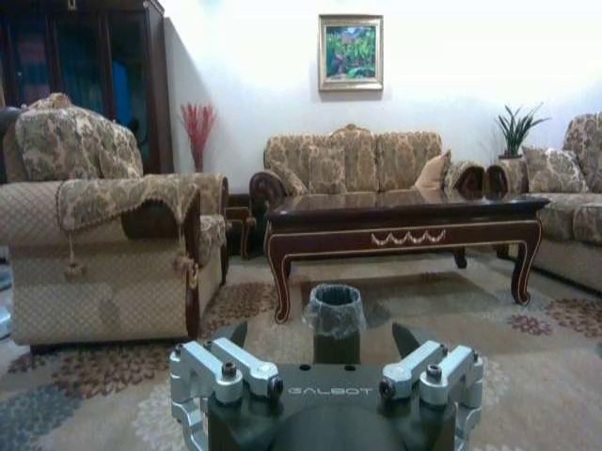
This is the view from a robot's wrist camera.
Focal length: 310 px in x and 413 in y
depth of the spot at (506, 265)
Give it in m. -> about 2.496 m
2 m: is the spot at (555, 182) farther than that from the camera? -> yes
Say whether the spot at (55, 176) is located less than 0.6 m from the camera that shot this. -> no
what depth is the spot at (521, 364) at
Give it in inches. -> about 51.9 in
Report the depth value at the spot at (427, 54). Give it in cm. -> about 358.0 cm
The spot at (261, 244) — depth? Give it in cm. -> about 290.3 cm
